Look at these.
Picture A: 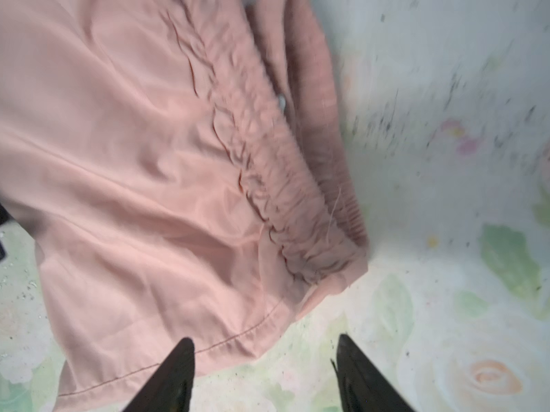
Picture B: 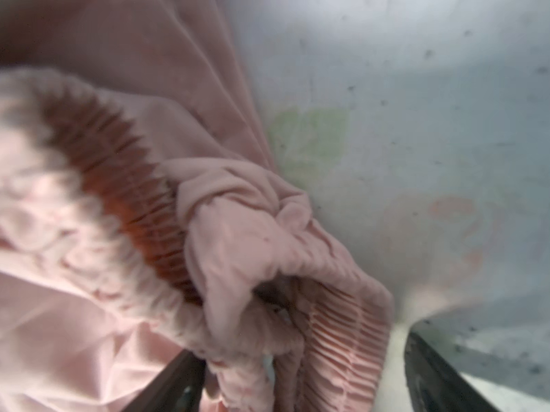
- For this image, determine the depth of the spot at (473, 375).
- ~80 mm
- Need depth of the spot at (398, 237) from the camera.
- ~81 mm
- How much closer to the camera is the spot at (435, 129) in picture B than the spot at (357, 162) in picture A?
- 109 mm
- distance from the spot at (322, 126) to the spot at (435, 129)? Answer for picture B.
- ~37 mm
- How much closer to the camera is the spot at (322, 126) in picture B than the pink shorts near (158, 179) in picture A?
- 69 mm
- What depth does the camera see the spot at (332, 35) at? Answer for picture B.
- ~76 mm
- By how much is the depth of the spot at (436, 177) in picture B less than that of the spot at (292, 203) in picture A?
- 64 mm
